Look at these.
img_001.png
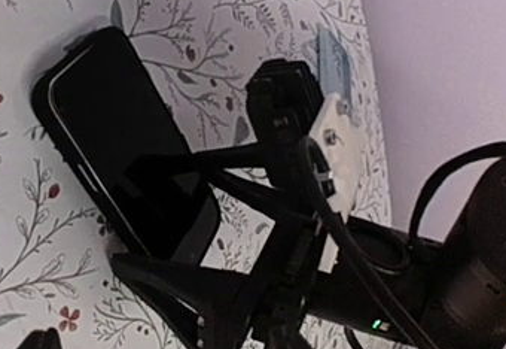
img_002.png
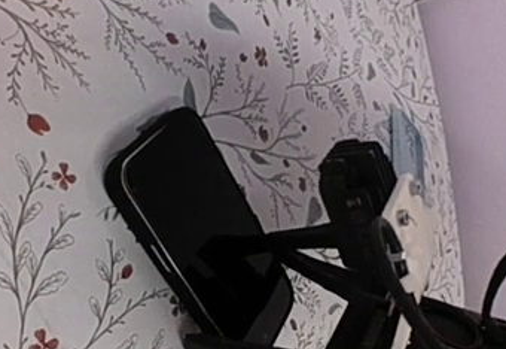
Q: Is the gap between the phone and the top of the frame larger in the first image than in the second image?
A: no
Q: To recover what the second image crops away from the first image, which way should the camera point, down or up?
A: down
